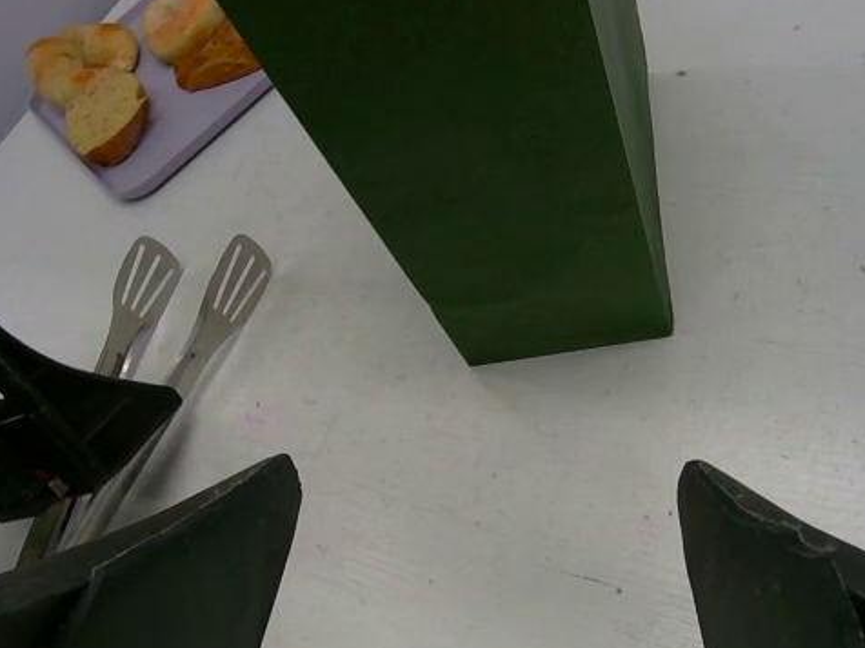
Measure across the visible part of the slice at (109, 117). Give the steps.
Real span ≈ 8.3 cm
Endpoints: (76, 151), (142, 85)
Span in the image = √((142 - 76)² + (151 - 85)²) = 93 px
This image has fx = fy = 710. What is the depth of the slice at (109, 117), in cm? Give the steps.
Distance = focal length × real span / span in the image = 710 × 8.3 / 93 = 63.4 cm
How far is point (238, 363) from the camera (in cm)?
45.6
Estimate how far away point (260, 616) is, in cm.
13.0
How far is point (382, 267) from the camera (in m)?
0.46
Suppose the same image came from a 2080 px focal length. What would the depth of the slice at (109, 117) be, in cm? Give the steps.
Distance = focal length × real span / span in the image = 2080 × 8.3 / 93 = 185.6 cm
